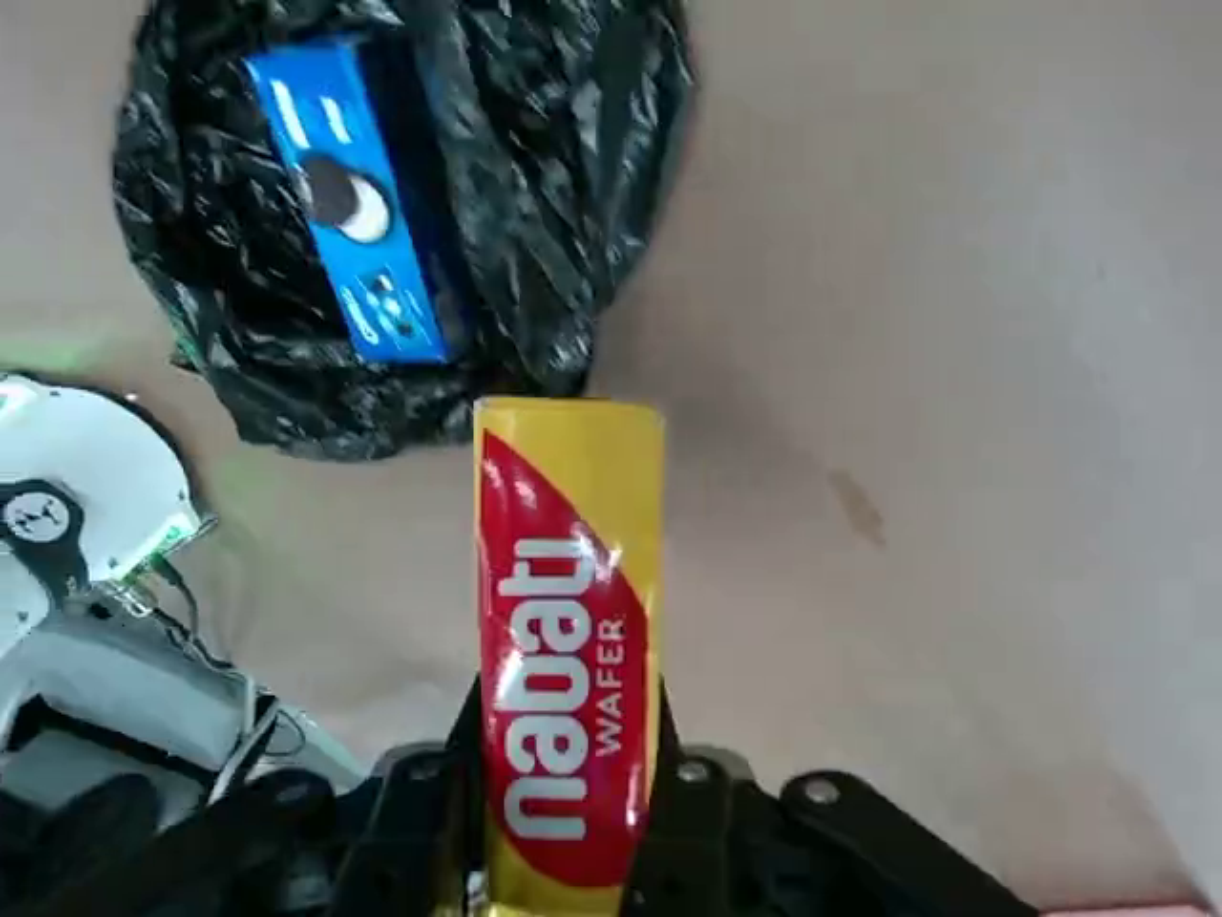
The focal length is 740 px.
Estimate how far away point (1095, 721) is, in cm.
63.0
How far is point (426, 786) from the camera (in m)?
0.10
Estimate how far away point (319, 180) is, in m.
0.40
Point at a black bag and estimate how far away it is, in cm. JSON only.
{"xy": [558, 109], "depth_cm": 32.3}
